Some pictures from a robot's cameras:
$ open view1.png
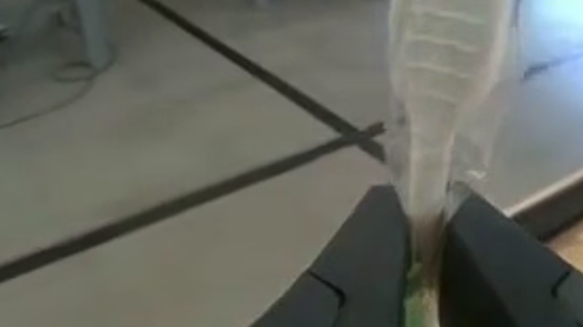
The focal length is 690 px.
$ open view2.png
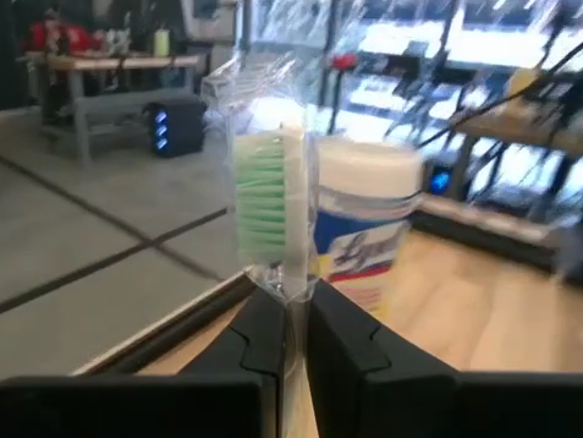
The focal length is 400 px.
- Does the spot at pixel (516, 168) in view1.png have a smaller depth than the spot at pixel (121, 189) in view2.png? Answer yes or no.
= yes
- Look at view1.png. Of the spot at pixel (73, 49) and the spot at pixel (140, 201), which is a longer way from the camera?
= spot at pixel (73, 49)
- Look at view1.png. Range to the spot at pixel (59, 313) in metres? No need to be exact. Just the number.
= 1.8
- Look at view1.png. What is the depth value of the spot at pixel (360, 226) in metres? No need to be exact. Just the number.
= 0.1
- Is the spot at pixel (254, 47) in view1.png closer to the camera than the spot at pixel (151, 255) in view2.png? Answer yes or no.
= no
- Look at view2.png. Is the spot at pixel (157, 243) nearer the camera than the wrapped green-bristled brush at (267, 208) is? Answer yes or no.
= no
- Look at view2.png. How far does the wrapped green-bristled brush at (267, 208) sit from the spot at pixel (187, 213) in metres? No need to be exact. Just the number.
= 2.7
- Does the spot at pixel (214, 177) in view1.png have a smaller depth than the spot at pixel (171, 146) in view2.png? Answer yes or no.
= yes
